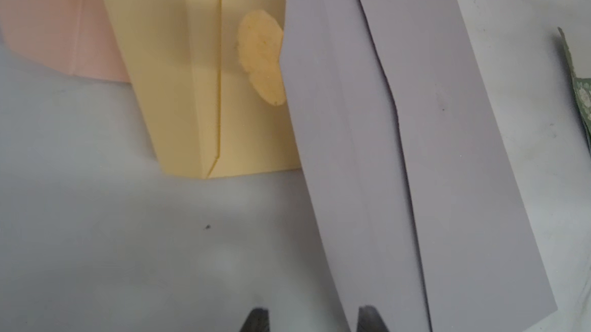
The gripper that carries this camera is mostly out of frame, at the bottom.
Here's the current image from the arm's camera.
How far sideways must you move the gripper to be aligned with the grey creased sheet at 430,249, in cm? Reply in plain English.
5 centimeters to the right, approximately.
How far must the jaws travel forward to reach the level of the grey creased sheet at 430,249, in cm? Reply in plain English.
About 5 centimeters along the axis.
